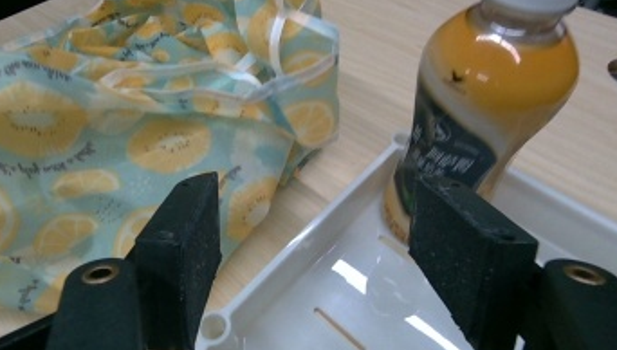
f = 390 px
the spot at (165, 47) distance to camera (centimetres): 31
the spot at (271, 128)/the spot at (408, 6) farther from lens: spot at (408, 6)
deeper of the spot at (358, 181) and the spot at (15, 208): spot at (358, 181)
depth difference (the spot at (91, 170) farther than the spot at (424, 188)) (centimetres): 11
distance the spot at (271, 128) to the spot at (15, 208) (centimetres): 14
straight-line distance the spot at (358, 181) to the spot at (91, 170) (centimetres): 15
